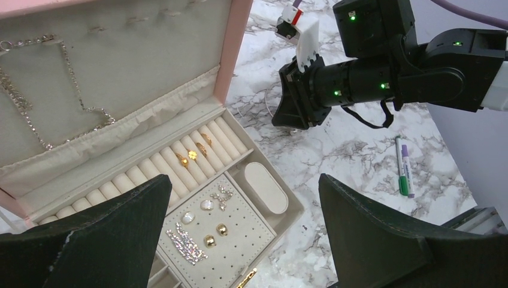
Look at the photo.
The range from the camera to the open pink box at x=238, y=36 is 25.4 centimeters.
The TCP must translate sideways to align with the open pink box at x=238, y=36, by 0.9 centimeters to the left.
